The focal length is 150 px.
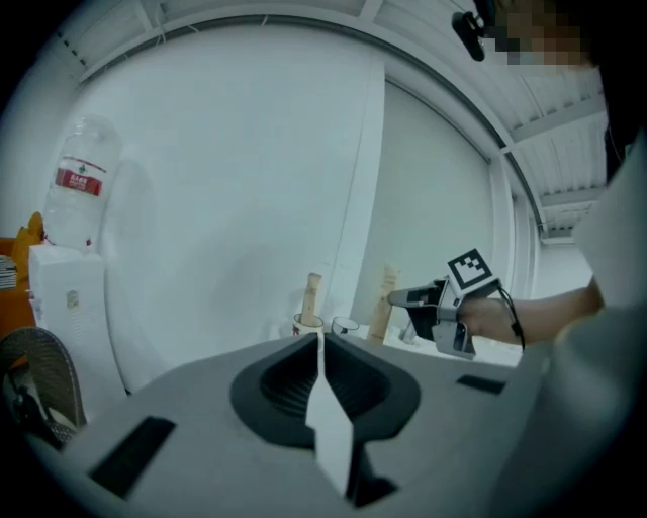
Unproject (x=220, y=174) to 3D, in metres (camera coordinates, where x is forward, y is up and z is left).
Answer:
(0.406, 0.274, 0.333)

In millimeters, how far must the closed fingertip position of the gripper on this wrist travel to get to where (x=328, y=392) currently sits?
245

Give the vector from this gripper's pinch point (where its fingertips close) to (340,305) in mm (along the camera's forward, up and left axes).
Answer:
(386, -103, -50)

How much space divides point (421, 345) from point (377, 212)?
0.615 meters

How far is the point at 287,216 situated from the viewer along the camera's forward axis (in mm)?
456

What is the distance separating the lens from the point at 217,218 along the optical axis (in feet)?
1.347

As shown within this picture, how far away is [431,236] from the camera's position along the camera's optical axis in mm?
785

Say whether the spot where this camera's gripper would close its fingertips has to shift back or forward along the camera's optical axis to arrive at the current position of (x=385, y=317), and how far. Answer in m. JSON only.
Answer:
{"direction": "forward", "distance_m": 0.176}

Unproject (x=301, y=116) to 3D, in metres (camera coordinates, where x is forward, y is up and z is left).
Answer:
(0.455, 0.540, 0.080)

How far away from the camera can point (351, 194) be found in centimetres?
49.7

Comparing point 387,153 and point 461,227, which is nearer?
point 387,153

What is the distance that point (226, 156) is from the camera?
0.407 m

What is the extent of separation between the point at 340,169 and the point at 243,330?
24.87 inches

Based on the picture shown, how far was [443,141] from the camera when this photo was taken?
0.850 m

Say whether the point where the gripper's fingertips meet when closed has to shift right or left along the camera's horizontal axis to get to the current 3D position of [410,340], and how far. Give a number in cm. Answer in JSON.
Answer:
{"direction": "right", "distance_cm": 32.9}

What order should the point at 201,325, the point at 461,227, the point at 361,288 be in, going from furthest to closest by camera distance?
the point at 461,227 > the point at 361,288 > the point at 201,325

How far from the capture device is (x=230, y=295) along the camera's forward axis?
424 millimetres

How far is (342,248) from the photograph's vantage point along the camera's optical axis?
0.493 m

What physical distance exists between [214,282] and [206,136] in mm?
531

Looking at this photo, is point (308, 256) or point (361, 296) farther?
point (361, 296)

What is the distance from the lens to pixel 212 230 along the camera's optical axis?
0.408 m

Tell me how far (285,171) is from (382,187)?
502mm

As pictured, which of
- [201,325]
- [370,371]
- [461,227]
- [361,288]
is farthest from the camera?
[461,227]

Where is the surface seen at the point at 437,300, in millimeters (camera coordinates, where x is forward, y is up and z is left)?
(205, -68, -182)

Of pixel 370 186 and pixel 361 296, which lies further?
pixel 361 296

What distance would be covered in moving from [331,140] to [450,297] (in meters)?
0.598

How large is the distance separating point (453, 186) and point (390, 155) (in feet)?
1.933
